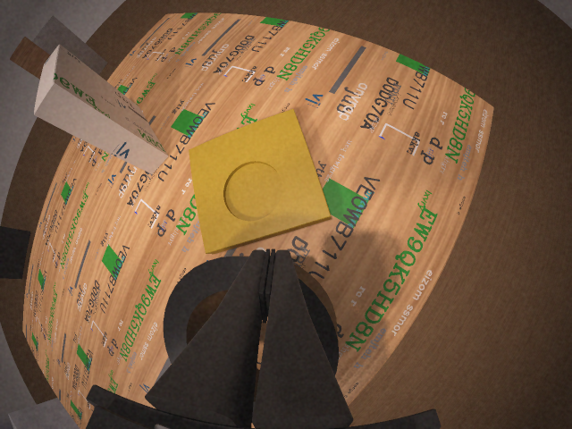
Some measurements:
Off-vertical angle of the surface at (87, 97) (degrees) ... 0 degrees
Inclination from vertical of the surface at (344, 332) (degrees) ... 90 degrees
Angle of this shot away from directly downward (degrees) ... 14 degrees
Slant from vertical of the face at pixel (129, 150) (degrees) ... 0 degrees
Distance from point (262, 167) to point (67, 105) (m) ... 0.156 m
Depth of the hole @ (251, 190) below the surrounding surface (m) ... 0.004 m
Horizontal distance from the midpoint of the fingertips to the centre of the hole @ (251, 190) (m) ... 0.060 m
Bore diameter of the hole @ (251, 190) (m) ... 0.046 m
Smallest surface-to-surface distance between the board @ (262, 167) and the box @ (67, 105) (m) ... 0.034 m
